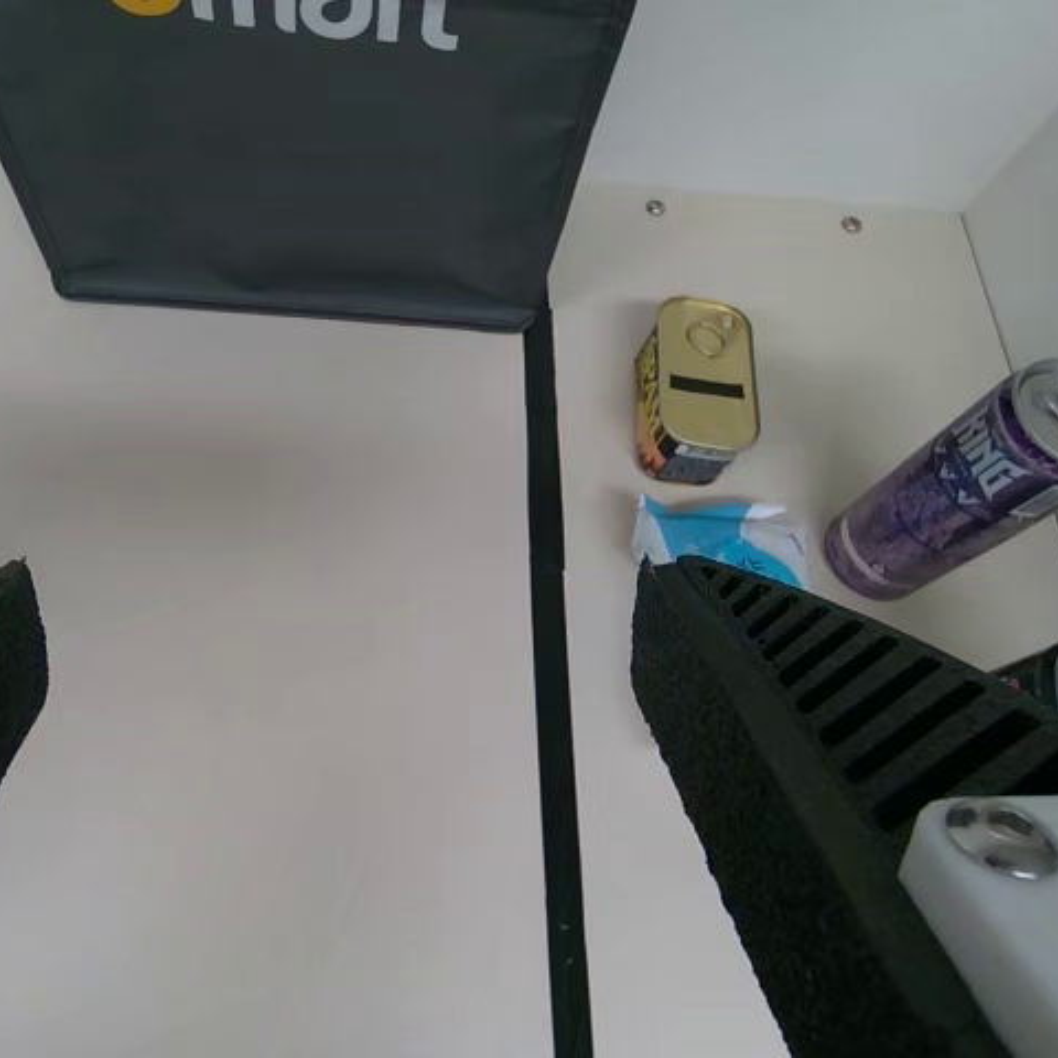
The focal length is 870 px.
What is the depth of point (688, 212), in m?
0.593
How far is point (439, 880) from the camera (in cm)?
40.3
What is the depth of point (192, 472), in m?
0.481
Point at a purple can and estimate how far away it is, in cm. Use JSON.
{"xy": [1023, 452], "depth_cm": 35.4}
